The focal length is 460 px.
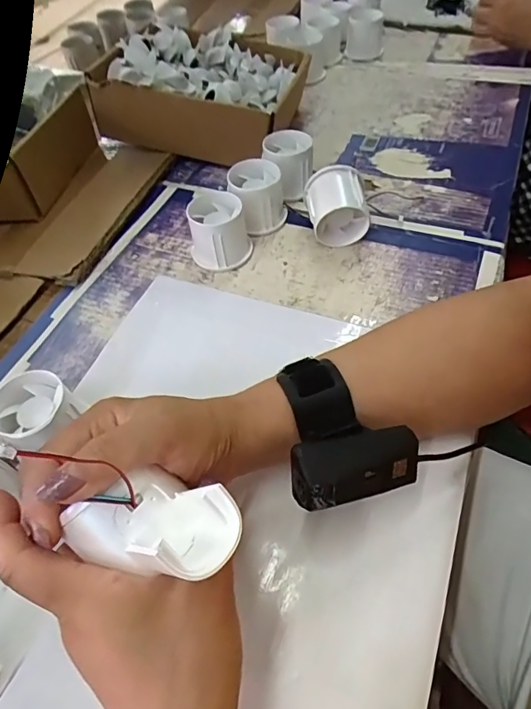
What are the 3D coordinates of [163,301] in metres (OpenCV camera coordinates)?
(-0.091, -0.048, 0.413)

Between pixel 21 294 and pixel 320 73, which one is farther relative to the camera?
pixel 320 73

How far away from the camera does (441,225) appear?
44.6 centimetres

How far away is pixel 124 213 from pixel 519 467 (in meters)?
0.472

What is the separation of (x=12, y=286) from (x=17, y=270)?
0.062 feet

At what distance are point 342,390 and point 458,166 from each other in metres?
0.364

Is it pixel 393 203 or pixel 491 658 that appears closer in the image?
pixel 491 658

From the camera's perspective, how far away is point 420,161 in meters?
0.515

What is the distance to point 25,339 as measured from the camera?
403mm

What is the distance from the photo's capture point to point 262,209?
1.438 ft

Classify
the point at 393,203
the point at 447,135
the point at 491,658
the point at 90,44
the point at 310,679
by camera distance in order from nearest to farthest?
1. the point at 310,679
2. the point at 491,658
3. the point at 393,203
4. the point at 447,135
5. the point at 90,44

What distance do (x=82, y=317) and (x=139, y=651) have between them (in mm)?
298

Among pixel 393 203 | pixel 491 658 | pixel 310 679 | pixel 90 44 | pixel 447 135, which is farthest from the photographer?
pixel 90 44

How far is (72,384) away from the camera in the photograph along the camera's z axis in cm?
37.2

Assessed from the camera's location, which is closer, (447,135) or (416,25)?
(447,135)

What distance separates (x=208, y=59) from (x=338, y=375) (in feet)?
1.604

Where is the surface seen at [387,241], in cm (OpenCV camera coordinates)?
(11.6, -10.8, 44.0)

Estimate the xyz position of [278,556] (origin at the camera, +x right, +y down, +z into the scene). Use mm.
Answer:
(8, 123, 281)

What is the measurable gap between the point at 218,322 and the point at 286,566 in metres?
0.201

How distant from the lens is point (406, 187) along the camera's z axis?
48.5 cm

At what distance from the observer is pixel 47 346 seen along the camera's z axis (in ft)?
1.302

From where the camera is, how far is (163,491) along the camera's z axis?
0.730ft

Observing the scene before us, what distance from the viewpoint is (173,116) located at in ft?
1.613
